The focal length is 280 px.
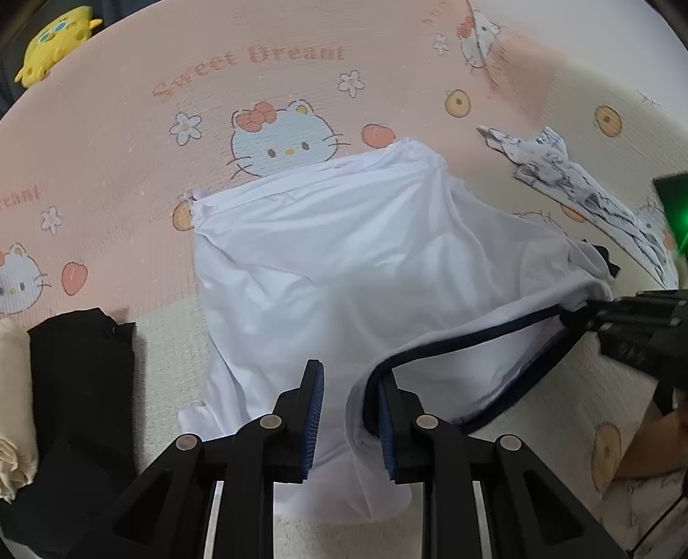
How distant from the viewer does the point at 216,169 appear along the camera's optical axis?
395mm

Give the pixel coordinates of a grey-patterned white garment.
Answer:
(578,194)

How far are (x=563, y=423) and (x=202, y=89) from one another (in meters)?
0.622

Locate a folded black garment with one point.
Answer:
[85,394]

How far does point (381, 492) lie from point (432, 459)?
101 millimetres

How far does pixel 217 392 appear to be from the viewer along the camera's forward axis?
18.7 centimetres

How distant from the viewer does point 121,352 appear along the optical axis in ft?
0.723

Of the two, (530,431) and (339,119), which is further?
(339,119)

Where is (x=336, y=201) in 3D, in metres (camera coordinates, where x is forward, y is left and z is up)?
(0.346, 0.009, 0.099)

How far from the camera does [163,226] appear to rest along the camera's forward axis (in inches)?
14.70

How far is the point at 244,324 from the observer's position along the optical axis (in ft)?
0.777

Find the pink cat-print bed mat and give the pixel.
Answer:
[124,135]

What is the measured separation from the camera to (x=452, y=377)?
171 mm

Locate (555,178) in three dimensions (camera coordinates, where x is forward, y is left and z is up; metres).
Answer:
(0.340, -0.344, 0.172)

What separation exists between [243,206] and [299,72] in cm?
27.4

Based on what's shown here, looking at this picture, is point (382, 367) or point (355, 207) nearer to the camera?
point (382, 367)

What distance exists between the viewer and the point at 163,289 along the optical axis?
291mm

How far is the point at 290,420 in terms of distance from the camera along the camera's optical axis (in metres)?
0.079

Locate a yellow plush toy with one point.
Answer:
[56,39]

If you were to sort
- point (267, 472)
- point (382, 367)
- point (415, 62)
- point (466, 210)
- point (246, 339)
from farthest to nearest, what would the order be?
point (415, 62) → point (466, 210) → point (246, 339) → point (382, 367) → point (267, 472)

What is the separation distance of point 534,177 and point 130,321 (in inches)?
24.09
